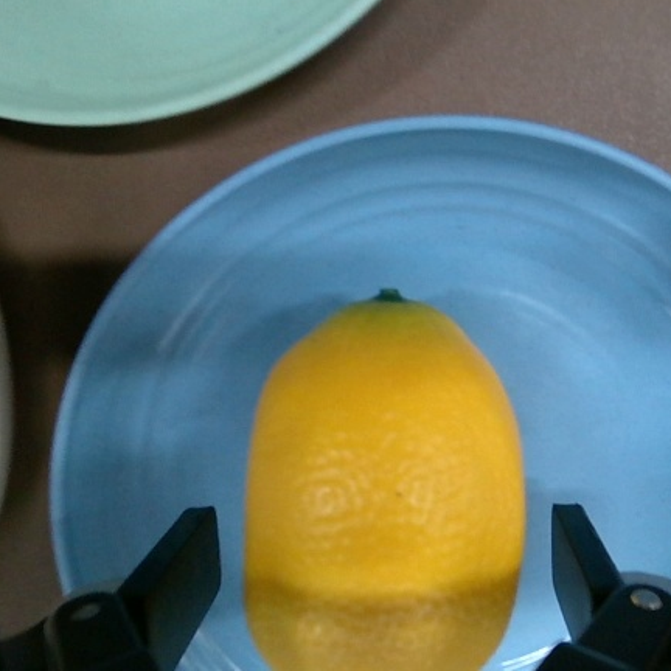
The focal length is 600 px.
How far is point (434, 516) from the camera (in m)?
0.112
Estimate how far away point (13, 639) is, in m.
0.105
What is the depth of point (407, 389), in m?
0.117
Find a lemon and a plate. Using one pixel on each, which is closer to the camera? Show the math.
Lemon: at (384, 499), depth ≈ 11.1 cm
Plate: at (664, 364), depth ≈ 15.3 cm
Compare the depths: 11.1 < 15.3
Answer: lemon
